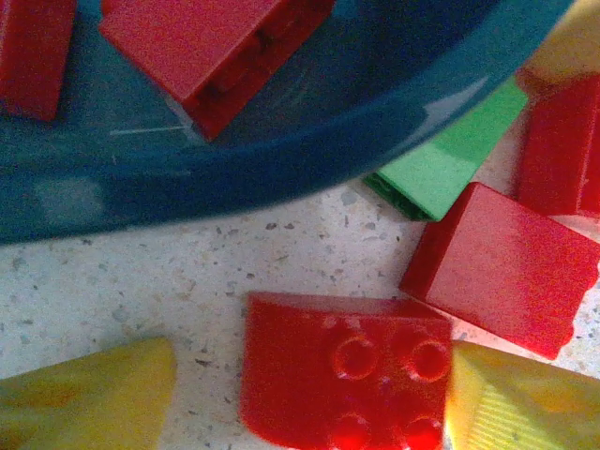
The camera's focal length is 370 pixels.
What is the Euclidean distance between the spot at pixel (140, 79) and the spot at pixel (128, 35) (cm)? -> Approx. 2.6 cm
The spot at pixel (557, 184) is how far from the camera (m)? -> Approx. 0.085 m
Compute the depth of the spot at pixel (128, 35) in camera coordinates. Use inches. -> Approx. 2.6 in
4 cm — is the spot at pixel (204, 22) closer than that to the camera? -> No
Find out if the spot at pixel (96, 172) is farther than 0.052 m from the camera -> No
